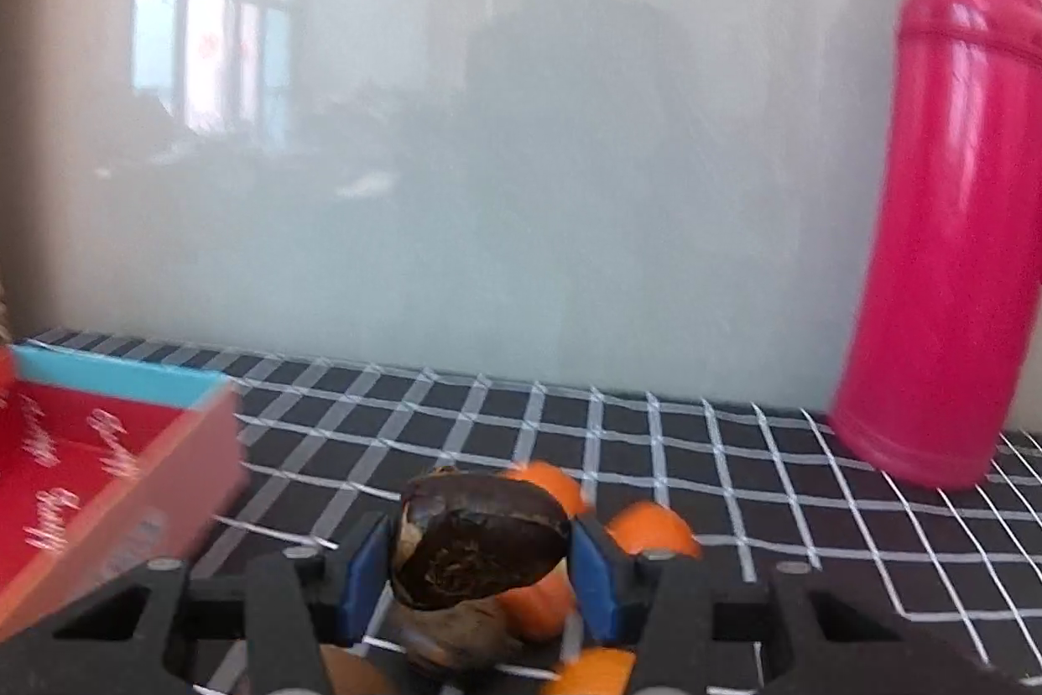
### I need the width of the shrivelled fruit at pixel (474, 536). I need it in centimeters. Digits only.
3.4

### checking depth order, the shrivelled fruit at pixel (474, 536) or the orange fruit at pixel (600, 673) nearer the camera?
shrivelled fruit

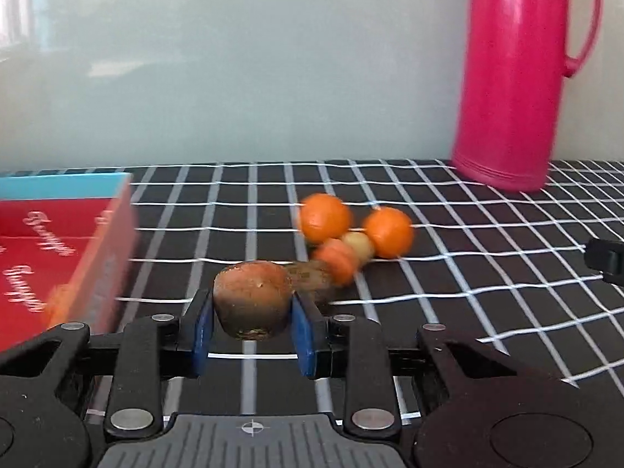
### I need the width of the dark brown fruit at pixel (254, 292). I need it in centimeters. Digits only.
2.5

### checking depth order, the dark brown fruit at pixel (254, 292) or the orange fruit at pixel (389, 229) nearer the camera?
dark brown fruit

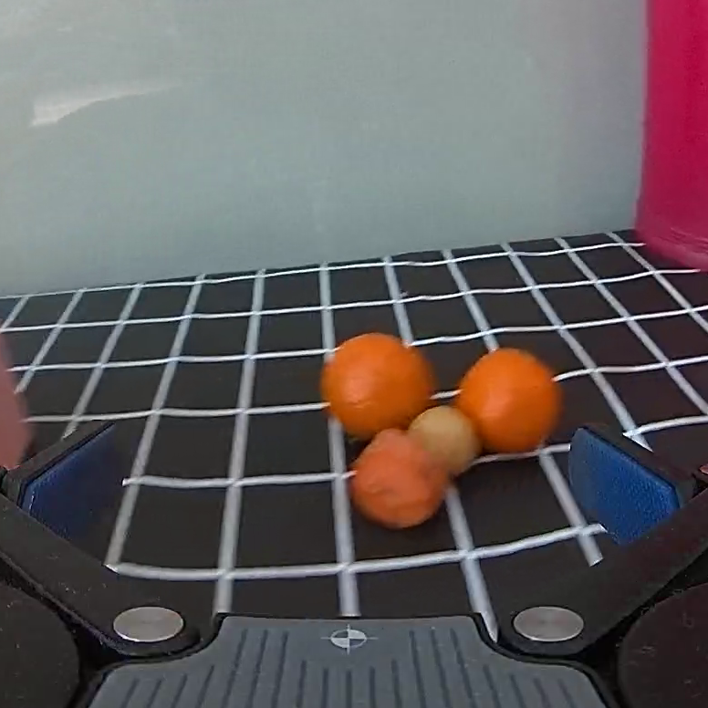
### I need the width of the smaller orange fruit at pixel (397, 487). I need it in centimeters. Digits only.
3.1

